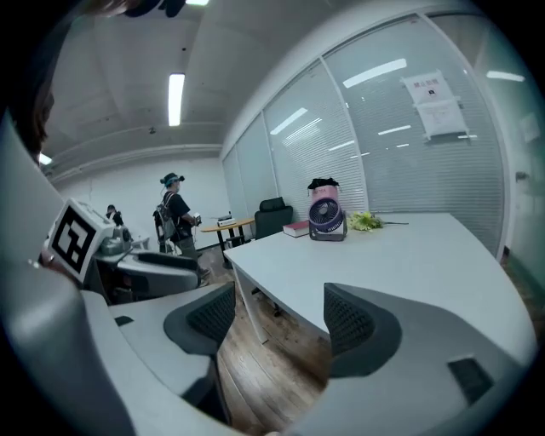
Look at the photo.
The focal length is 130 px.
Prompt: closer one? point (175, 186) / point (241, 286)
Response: The nearer one is point (241, 286).

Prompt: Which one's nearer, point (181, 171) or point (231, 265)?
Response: Closer: point (231, 265)

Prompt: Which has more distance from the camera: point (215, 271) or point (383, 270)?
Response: Point (215, 271), by depth.

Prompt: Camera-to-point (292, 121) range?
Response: About 1.27 m from the camera.

